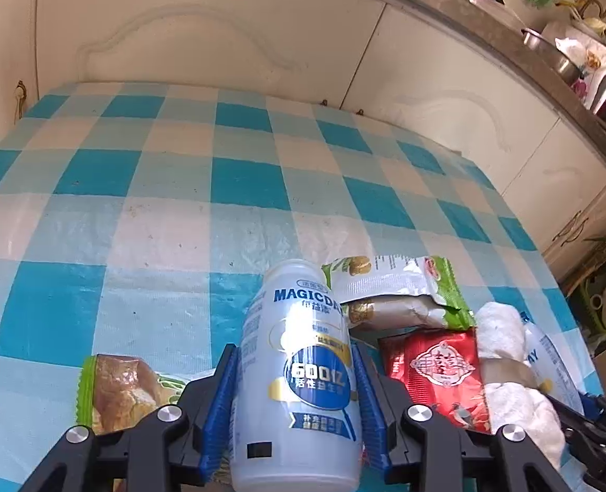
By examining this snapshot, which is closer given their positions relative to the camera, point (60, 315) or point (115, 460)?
point (115, 460)

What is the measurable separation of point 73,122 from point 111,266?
18.0 centimetres

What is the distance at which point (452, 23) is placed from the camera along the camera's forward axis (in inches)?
11.65

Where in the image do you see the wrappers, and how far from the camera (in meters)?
(442, 379), 0.120 meters

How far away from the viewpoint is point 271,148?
274mm

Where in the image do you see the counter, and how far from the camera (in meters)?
[90,223], 0.159 meters

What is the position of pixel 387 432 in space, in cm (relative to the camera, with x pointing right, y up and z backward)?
(2.2, -4.7, -7.0)

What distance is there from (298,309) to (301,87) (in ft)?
1.10

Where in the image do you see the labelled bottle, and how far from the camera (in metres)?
(298, 391), 0.085 metres

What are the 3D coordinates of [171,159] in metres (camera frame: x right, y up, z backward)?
(-0.098, 0.067, -0.221)

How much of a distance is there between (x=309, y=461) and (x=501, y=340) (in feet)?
0.36

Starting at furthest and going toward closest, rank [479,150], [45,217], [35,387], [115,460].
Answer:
1. [479,150]
2. [45,217]
3. [35,387]
4. [115,460]

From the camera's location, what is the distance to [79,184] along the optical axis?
6.95 inches

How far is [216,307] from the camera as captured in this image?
153 mm

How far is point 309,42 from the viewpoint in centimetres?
32.0

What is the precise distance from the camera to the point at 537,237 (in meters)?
0.72

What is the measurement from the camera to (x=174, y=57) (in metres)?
0.30

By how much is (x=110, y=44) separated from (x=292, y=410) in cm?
39.4

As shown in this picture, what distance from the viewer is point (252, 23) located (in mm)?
290

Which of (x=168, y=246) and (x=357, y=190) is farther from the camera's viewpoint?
(x=357, y=190)
